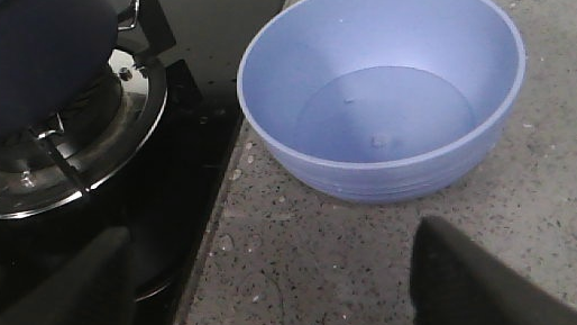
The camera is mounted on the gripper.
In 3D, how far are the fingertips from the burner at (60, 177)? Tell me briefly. Measured from the fingertips, the burner at (60, 177) is 28.5 cm away.
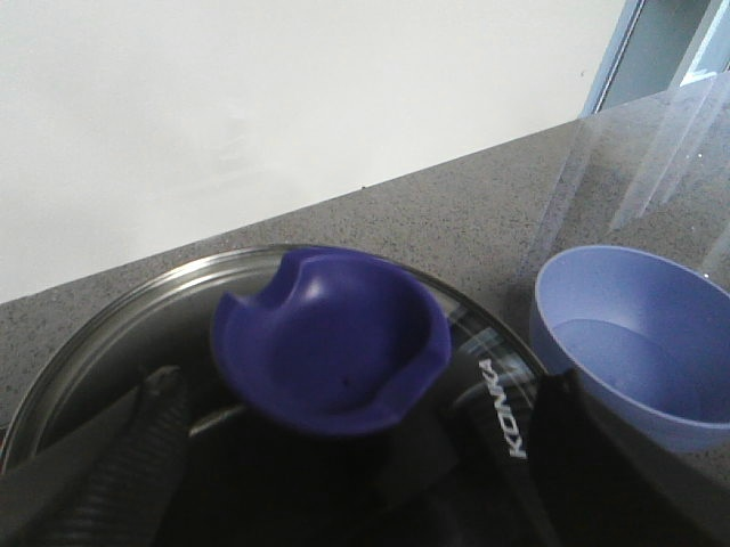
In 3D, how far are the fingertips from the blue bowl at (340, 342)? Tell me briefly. Measured from the fingertips, the blue bowl at (340, 342) is 3.6 cm away.
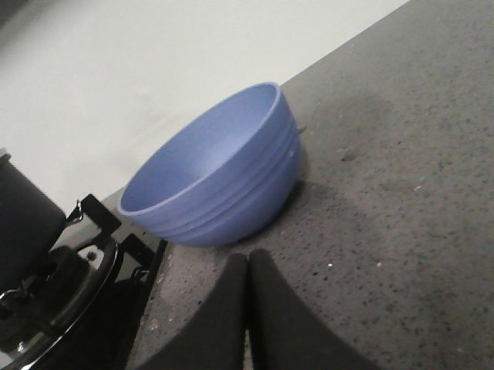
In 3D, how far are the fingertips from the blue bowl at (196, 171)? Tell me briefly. Measured from the fingertips, the blue bowl at (196, 171) is 24.2 cm away.
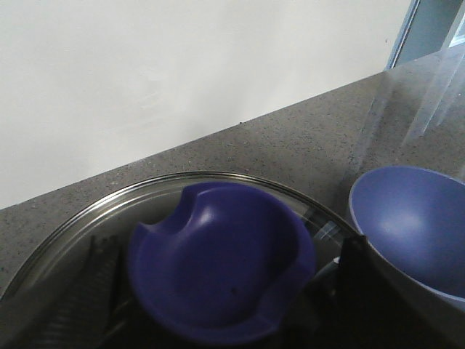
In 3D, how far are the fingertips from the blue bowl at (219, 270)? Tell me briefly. Measured from the fingertips, the blue bowl at (219, 270) is 0.6 cm away.
